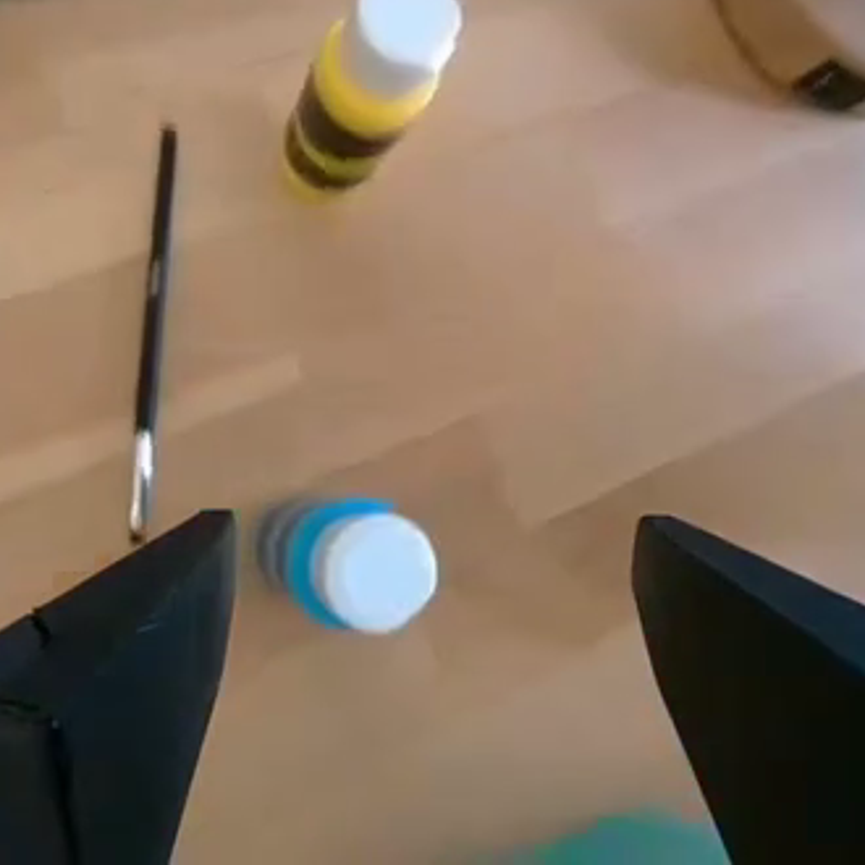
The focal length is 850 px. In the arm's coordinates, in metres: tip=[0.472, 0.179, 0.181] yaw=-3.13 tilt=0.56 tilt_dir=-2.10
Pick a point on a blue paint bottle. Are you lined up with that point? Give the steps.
Blue paint bottle: pixel (352, 567)
Where the gripper would land: (217, 523)
Error right in the image ≈ 0.015 m
Error up in the image ≈ -0.008 m
Image right, in the arm's axes = (cos(yaw), sin(yaw)) = (cos(-3.13), sin(-3.13)) = (-1.000, -0.012)
Image up, in the arm's axes = (-sin(yaw), cos(yaw)) = (0.012, -1.000)
Move = error right × image right + error up × image up = 0.015 × (-1.000, -0.012) + (-0.008) × (0.012, -1.000) = (-0.015, 0.008) m
Target = tip + move = (0.472, 0.179) + (-0.015, 0.008) = (0.457, 0.187) m
Length of the move = √((-0.015)² + 0.008²) = 0.017 m
Lined up (within 0.02 m)? 0.017 < 0.02, so yes
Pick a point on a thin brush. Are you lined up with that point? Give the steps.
Thin brush: pixel (150, 328)
Where the gripper would land: (217, 523)
Error right in the image ≈ -0.024 m
Error up in the image ≈ 0.064 m
Image right, in the arm's axes = (cos(yaw), sin(yaw)) = (cos(-3.13), sin(-3.13)) = (-1.000, -0.012)
Image up, in the arm's axes = (-sin(yaw), cos(yaw)) = (0.012, -1.000)
Move = error right × image right + error up × image up = -0.024 × (-1.000, -0.012) + 0.064 × (0.012, -1.000) = (0.025, -0.064) m
Target = tip + move = (0.472, 0.179) + (0.025, -0.064) = (0.497, 0.115) m
Length of the move = √(0.025² + (-0.064)²) = 0.069 m
Lined up (within 0.02 m)? 0.069 ≥ 0.02, so no
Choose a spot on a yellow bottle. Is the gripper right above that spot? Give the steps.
Yellow bottle: pixel (368, 82)
Where the gripper would land: (217, 523)
Error right in the image ≈ 0.023 m
Error up in the image ≈ 0.116 m
Image right, in the arm's axes = (cos(yaw), sin(yaw)) = (cos(-3.13), sin(-3.13)) = (-1.000, -0.012)
Image up, in the arm's axes = (-sin(yaw), cos(yaw)) = (0.012, -1.000)
Move = error right × image right + error up × image up = 0.023 × (-1.000, -0.012) + 0.116 × (0.012, -1.000) = (-0.022, -0.116) m
Target = tip + move = (0.472, 0.179) + (-0.022, -0.116) = (0.450, 0.063) m
Length of the move = √((-0.022)² + (-0.116)²) = 0.118 m
Lined up (within 0.02 m)? 0.118 ≥ 0.02, so no
